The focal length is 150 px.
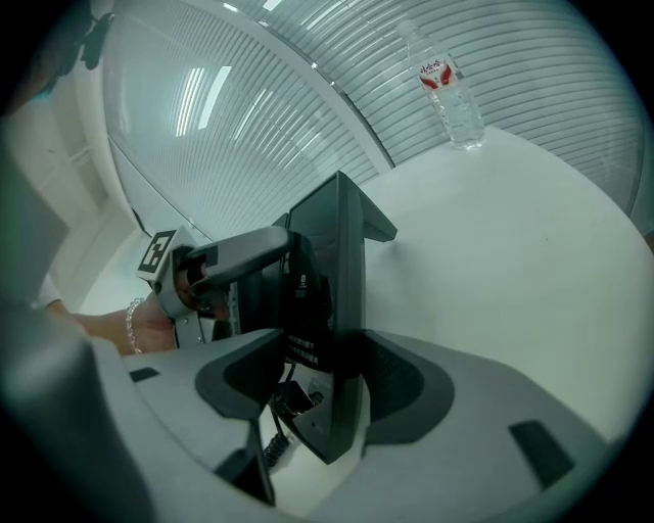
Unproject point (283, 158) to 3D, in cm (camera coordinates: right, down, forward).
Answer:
(-13.5, -30.7, 42.0)

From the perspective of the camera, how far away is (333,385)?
7.3cm

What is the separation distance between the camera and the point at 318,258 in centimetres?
10.3

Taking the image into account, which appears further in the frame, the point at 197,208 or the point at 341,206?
the point at 197,208

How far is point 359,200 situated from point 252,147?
502mm

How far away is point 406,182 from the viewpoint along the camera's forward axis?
0.832 ft

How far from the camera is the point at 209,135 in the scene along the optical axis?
38.0cm

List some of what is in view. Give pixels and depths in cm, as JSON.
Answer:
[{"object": "telephone", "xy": [332, 275], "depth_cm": 9.4}]

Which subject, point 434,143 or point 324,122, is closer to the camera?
point 434,143

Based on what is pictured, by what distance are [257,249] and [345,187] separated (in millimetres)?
81

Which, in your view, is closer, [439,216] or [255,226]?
[439,216]

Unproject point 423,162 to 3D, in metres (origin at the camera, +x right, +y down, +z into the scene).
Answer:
(0.192, -0.190, 0.250)

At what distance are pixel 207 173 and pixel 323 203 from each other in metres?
0.72

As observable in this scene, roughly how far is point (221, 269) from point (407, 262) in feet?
0.59

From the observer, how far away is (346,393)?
0.249ft

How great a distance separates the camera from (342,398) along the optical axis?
74 millimetres

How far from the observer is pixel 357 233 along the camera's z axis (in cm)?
10.4

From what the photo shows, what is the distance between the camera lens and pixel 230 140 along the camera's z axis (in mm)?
392
